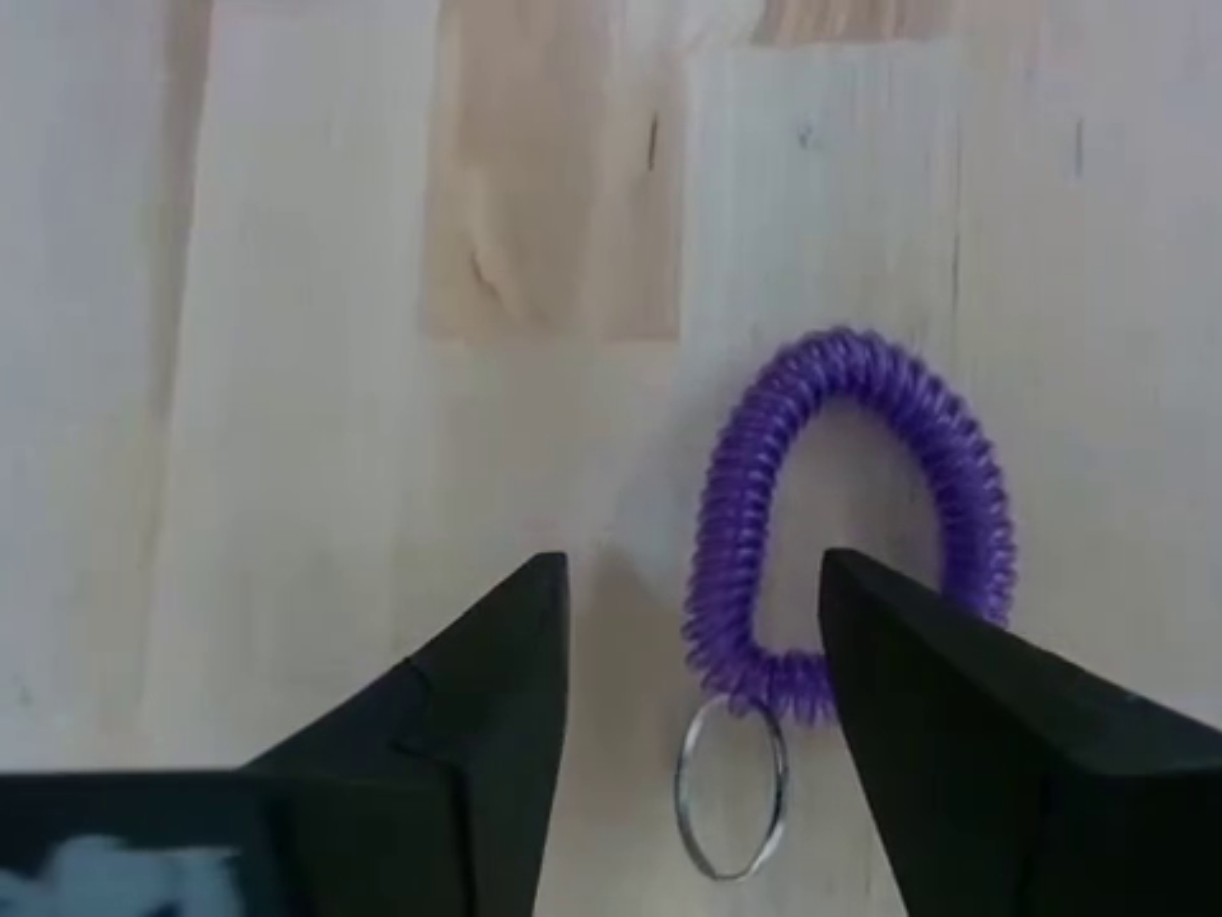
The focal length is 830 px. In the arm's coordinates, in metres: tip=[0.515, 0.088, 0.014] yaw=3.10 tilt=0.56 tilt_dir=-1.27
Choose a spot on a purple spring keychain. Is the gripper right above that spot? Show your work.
Purple spring keychain: at (843, 497)
Where the gripper would land: (720, 596)
Offset right in the picture ≈ 0.018 m
Offset up in the picture ≈ 0.015 m
Picture right, in the arm's axes = (cos(yaw), sin(yaw)) = (cos(3.10), sin(3.10)) = (-0.999, 0.042)
Picture up, in the arm's axes = (-sin(yaw), cos(yaw)) = (-0.042, -0.999)
Move = offset right · picture right + offset up · picture up = 0.018 · (-0.999, 0.042) + 0.015 · (-0.042, -0.999) = (-0.019, -0.014) m
Goal = tip + move = (0.515, 0.088) + (-0.019, -0.014) = (0.496, 0.074) m
Length of the move = √((-0.019)² + (-0.014)²) = 0.024 m
Lined up (within 0.02 m)? 0.024 ≥ 0.02, so no
